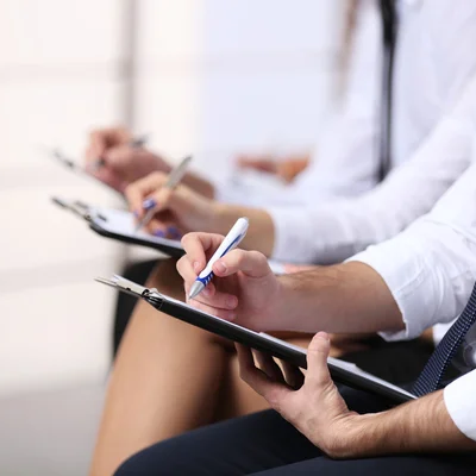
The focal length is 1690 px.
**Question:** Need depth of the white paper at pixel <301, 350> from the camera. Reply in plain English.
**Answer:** The white paper at pixel <301, 350> lies at roughly 1.51 m from the camera.

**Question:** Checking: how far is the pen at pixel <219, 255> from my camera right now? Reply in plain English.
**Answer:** Measured from the camera, the pen at pixel <219, 255> is 1.54 m away.

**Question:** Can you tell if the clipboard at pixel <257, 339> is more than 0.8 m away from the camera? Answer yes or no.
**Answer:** yes

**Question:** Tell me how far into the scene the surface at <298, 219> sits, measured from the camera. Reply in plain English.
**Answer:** The distance between the camera and the surface at <298, 219> comes out to 2.05 m.

